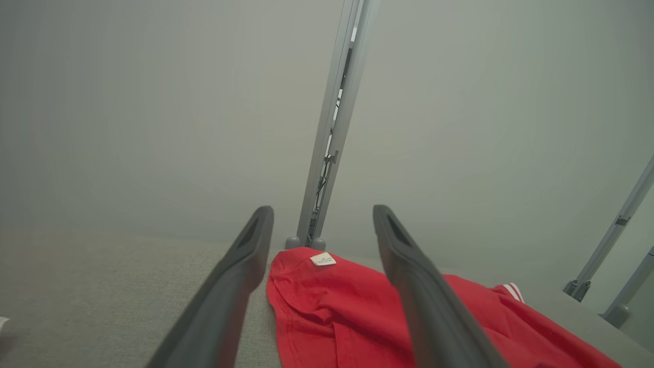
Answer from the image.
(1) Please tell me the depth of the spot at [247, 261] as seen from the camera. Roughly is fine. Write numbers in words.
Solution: eight centimetres
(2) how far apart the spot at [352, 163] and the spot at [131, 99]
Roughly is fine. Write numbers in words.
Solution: fifty-three centimetres
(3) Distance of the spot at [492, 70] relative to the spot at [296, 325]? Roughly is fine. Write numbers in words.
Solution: seventy-three centimetres
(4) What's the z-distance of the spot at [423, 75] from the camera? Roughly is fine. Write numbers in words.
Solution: sixty-one centimetres
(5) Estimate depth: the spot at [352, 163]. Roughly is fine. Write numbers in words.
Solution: sixty-seven centimetres
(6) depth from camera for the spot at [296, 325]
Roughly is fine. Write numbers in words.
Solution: twenty-six centimetres
